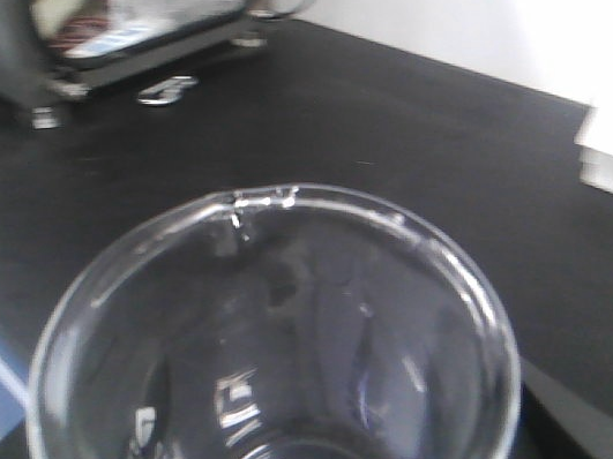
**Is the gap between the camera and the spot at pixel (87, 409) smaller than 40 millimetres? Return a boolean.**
False

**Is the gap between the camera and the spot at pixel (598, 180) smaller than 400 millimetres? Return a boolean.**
False

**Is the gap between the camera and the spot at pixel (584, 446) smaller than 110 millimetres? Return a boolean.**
True

